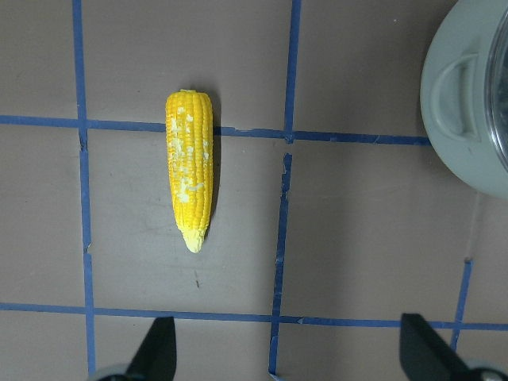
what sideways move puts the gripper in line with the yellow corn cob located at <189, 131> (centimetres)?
That's 8.3 cm left.
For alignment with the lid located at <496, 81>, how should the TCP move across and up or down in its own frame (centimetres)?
The gripper should go 17.9 cm right and 13.0 cm up.
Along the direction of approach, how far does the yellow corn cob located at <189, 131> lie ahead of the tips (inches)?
Around 9.1 in to go.
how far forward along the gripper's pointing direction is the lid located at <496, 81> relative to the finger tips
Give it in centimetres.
15.1 cm ahead.
